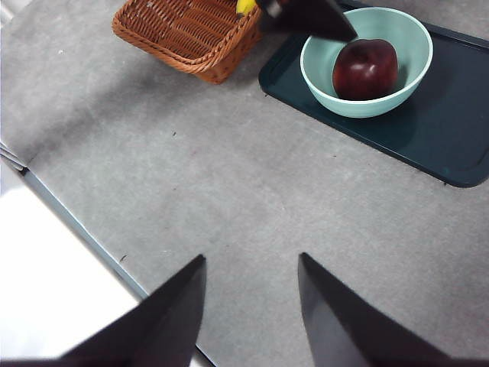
For the next grasp on the bowl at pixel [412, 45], shift left or shift right? right
For a student exercise: find the displacement, in the gripper frame, from the fingertips to the plum. Round it. 11 cm right, 5 cm up, 23 cm forward
In this camera frame, is the bowl above or below where the gripper is pointing, i.e. should it move up or down? up
Work out how far the bowl is from the camera's viewpoint. Round it. ~34 cm
